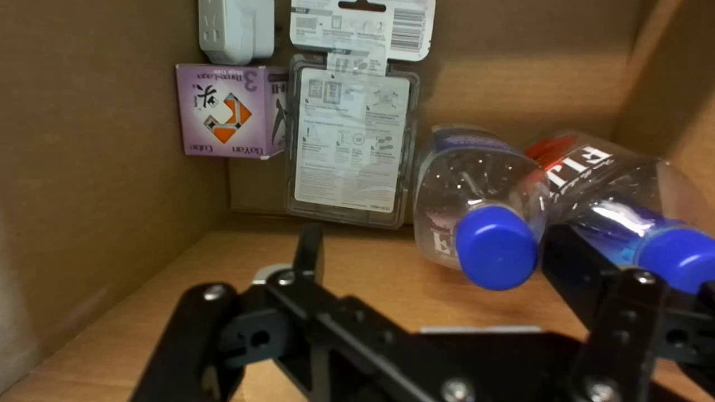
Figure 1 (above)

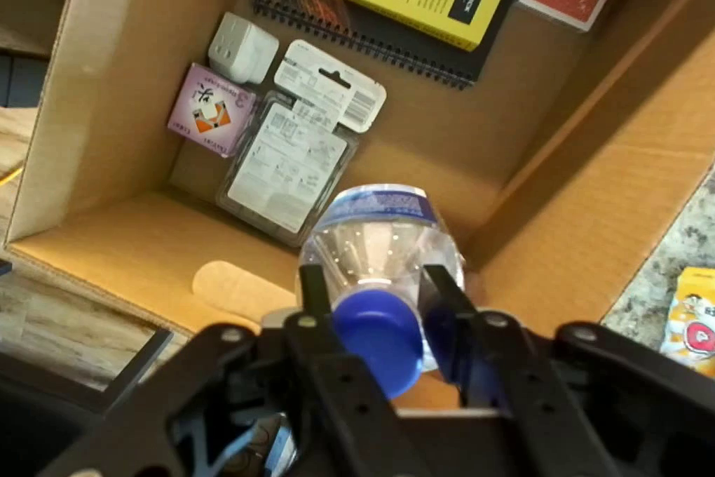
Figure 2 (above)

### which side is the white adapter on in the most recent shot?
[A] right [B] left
[B] left

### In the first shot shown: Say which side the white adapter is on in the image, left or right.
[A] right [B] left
[B] left

